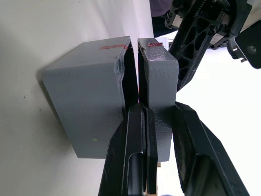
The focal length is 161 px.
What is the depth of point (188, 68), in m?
0.124
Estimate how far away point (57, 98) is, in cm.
8.9
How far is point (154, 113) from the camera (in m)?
0.083
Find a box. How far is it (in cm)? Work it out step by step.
Pixel: (88, 98)
Opposite edges: (47, 92), (124, 98)
Apparent size = √((124 - 47)² + (98 - 92)²) = 77 px
Real size ≈ 4.2 cm
Depth = focal length · real size / apparent size = 161 · 4.2 / 77 = 8.8 cm
